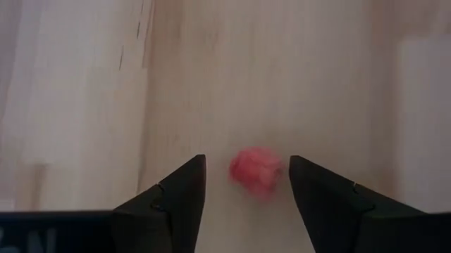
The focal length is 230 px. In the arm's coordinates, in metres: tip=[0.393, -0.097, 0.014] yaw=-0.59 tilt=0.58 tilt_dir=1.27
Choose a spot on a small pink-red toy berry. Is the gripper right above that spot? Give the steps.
Small pink-red toy berry: at (255, 172)
Going straight down, the gripper lands at: (250, 169)
Gap right in the image ≈ 0.003 m
Gap up in the image ≈ -0.002 m
Image right, in the arm's axes = (cos(yaw), sin(yaw)) = (cos(-0.59), sin(-0.59)) = (0.831, -0.556)
Image up, in the arm's axes = (-sin(yaw), cos(yaw)) = (0.556, 0.831)
Move = gap right * image right + gap up * image up = 0.003 * (0.831, -0.556) + (-0.002) * (0.556, 0.831) = (0.001, -0.003) m
New position = tip + move = (0.393, -0.097) + (0.001, -0.003) = (0.394, -0.100) m
Distance to move = sqrt(0.001^2 + (-0.003)^2) = 0.003 m
Lined up (within 0.02 m)? 0.003 < 0.02, so yes
